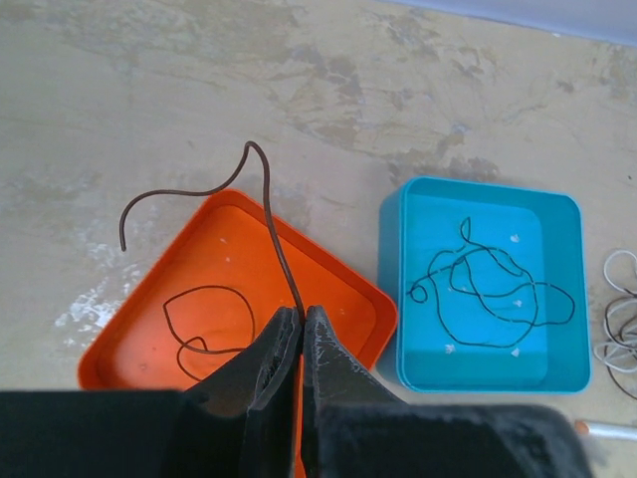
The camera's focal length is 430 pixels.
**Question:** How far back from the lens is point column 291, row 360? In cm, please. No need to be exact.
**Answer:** Estimated at 9 centimeters.

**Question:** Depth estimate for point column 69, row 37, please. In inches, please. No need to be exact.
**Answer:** The camera is 15 inches from point column 69, row 37.

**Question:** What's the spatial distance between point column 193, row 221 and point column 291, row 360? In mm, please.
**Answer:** Estimated: 268 millimeters.

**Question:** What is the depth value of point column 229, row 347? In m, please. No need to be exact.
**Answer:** Its depth is about 0.37 meters.

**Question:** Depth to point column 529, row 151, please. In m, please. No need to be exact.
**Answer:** It's roughly 0.47 meters from the lens.

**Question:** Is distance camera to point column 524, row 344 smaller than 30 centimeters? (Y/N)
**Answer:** N.

